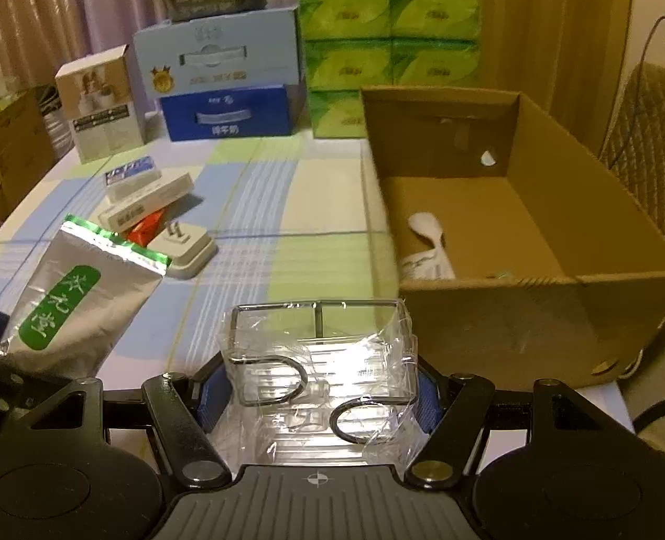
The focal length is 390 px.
pixel of the open cardboard box:
(518, 237)
further back: the surface at (435, 298) or the surface at (39, 105):
The surface at (39, 105).
